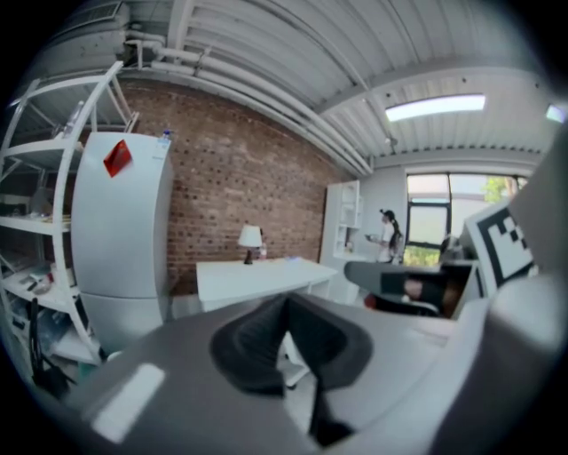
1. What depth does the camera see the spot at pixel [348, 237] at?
It's about 2.83 m away.
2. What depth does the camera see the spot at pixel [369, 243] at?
It's about 2.51 m away.
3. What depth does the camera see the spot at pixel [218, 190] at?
It's about 1.21 m away.
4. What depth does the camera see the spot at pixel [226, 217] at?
It's about 1.28 m away.
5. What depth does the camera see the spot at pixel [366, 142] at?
It's about 2.11 m away.
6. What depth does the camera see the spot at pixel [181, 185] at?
It's about 1.00 m away.
